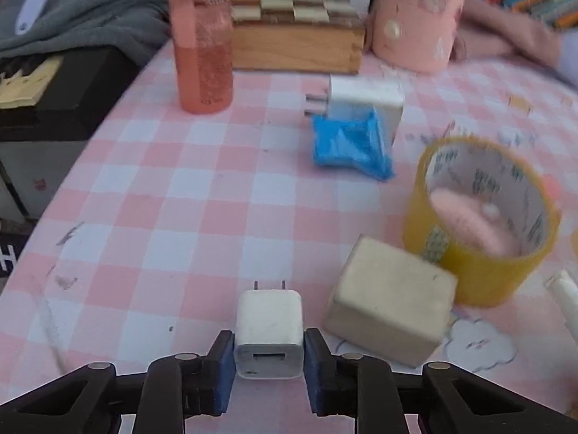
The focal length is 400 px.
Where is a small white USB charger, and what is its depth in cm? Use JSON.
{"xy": [270, 334], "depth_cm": 13.3}
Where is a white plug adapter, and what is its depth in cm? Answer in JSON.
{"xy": [365, 95], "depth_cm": 24.3}
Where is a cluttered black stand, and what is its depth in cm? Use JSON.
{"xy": [21, 99], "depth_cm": 28.6}
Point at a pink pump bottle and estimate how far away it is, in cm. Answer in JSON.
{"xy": [203, 33], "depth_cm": 23.6}
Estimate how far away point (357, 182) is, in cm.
24.9
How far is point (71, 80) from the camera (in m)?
0.302
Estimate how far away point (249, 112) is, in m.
0.293
